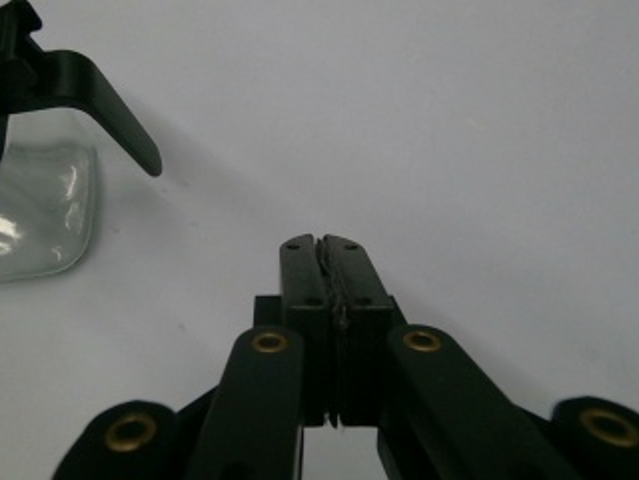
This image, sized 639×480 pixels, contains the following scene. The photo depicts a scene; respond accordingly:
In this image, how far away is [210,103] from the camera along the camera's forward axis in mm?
208

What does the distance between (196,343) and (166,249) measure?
0.042 meters

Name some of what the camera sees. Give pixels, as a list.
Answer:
- glass wall (28, 219)

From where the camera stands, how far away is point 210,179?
193 mm

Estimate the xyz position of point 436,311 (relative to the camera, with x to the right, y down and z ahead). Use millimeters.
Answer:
(46, 28, 177)

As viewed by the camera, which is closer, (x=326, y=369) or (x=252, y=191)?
(x=326, y=369)

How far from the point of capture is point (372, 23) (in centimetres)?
23.4

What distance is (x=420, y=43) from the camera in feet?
0.756

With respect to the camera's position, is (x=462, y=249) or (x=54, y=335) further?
(x=462, y=249)

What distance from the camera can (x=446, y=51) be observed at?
0.229 metres

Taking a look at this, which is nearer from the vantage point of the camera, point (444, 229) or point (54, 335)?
point (54, 335)

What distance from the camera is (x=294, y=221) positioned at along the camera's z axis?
0.188 meters

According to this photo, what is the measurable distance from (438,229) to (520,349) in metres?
0.056

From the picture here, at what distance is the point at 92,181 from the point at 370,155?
0.127 m

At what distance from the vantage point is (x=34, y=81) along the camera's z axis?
118 mm

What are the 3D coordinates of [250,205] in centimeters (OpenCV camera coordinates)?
(-3.1, -1.5, 18.9)

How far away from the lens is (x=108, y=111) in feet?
0.454

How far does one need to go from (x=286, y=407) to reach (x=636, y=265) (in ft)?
0.627
